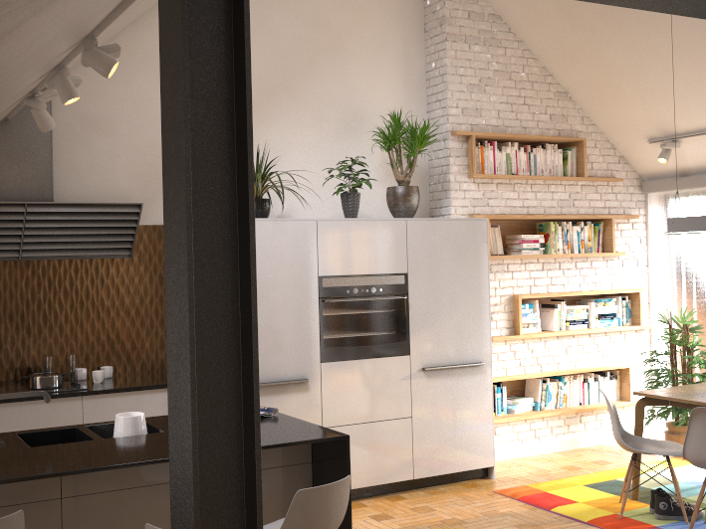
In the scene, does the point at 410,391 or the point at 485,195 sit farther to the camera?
the point at 485,195

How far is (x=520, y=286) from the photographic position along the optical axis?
25.1 ft

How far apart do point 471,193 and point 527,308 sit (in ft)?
3.84

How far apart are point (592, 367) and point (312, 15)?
3.94 metres

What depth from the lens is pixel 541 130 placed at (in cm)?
779

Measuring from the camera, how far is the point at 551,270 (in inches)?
308

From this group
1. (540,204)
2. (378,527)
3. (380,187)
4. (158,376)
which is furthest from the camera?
(540,204)

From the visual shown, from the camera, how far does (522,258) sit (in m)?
7.57

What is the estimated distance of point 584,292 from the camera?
26.0 feet

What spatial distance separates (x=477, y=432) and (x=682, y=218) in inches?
84.2

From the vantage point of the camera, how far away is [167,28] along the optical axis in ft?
5.43

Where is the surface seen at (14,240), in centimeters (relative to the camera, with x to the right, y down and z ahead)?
(-222, -16, 564)

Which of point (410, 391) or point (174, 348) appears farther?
point (410, 391)

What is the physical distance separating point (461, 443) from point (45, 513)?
12.2 feet

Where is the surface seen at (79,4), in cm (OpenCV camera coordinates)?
(-66, -63, 209)

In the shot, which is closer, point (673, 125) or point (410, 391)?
point (410, 391)

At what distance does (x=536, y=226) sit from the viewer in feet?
26.7

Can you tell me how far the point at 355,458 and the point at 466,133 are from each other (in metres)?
2.81

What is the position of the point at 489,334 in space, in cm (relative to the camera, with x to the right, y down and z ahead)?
(104, 54, 684)

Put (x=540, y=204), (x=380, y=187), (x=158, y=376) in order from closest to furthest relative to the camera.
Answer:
1. (x=158, y=376)
2. (x=380, y=187)
3. (x=540, y=204)

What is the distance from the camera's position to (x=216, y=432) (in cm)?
168

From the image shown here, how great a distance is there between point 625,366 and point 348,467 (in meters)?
4.86

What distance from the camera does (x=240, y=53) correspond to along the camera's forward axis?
65.9 inches
